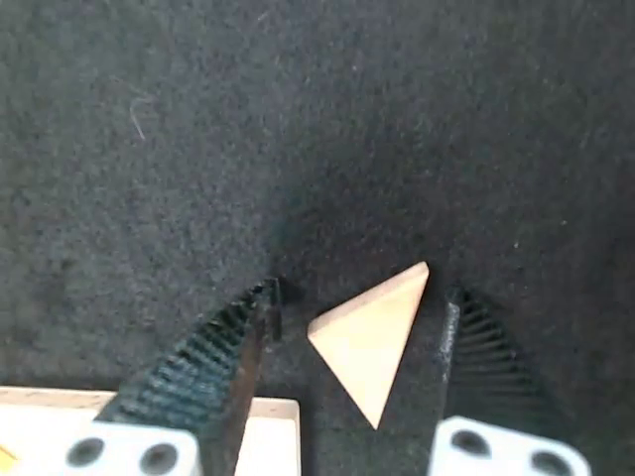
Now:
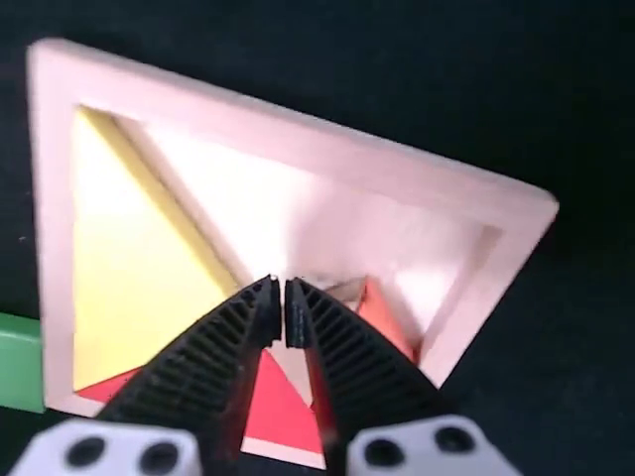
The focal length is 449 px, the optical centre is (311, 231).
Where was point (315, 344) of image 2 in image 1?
on the gripper
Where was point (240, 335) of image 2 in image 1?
on the gripper
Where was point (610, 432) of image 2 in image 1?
out of view
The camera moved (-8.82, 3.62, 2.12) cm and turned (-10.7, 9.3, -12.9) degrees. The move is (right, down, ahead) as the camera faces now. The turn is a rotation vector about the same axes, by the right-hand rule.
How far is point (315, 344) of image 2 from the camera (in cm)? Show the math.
In image 1: it moves with the camera, so can't triangulate
Depth by eye: about 10.2 cm
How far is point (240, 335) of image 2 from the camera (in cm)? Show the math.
In image 1: it moves with the camera, so can't triangulate
Depth by eye: about 10.4 cm
